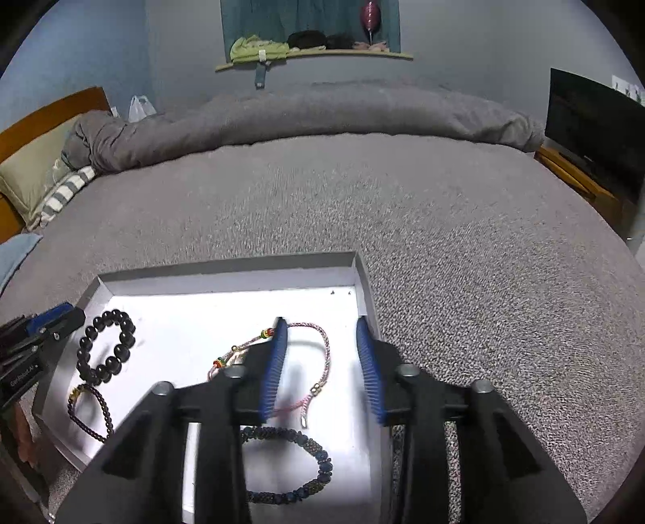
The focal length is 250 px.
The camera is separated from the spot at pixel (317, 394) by 0.14m.
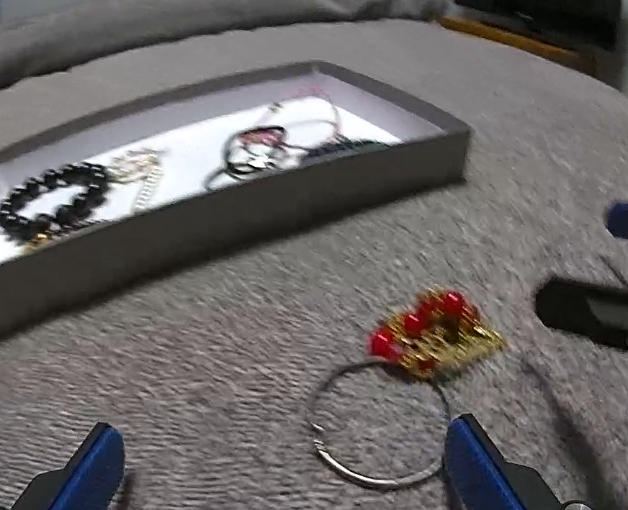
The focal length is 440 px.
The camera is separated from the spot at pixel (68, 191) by 0.27m.
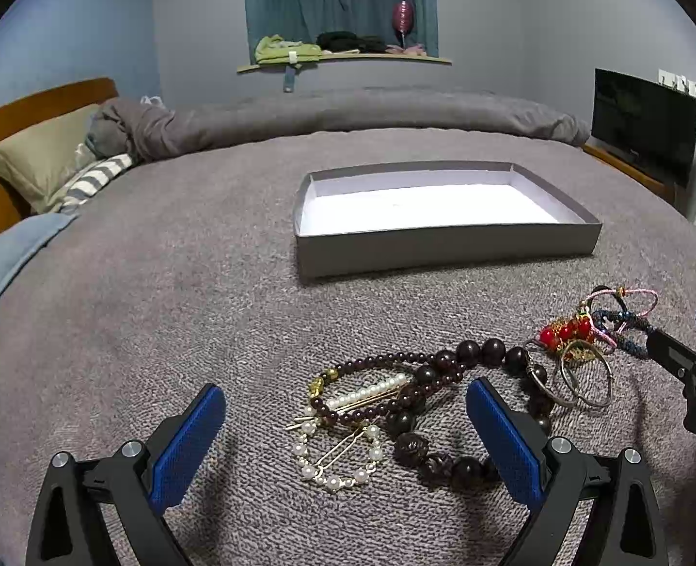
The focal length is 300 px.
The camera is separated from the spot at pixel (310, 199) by 0.34m.
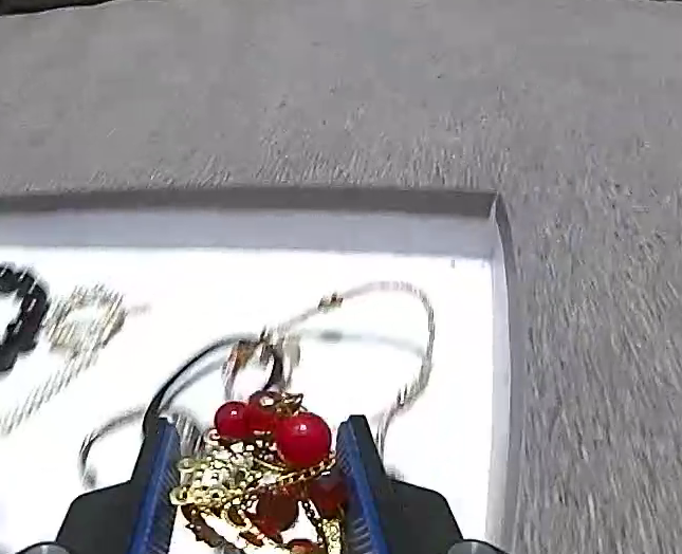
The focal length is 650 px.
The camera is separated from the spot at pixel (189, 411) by 0.24m.
